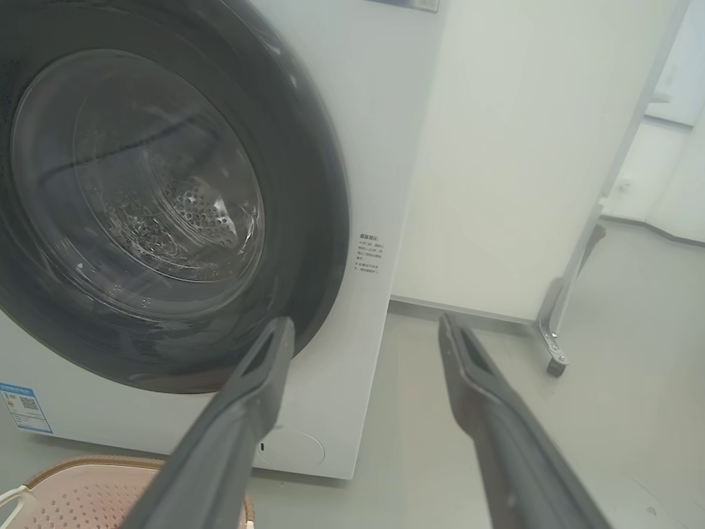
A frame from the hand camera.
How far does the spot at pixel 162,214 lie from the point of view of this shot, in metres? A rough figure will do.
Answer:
0.46 metres, roughly.
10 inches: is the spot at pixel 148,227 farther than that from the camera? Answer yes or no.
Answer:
Yes.
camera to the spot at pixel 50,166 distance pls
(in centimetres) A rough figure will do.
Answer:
It's 40 centimetres away.
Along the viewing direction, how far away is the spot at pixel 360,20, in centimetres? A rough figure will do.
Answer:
Roughly 31 centimetres.
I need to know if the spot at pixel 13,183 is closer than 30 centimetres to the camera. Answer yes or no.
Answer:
No.
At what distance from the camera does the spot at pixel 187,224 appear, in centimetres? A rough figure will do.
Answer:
Close to 46 centimetres.
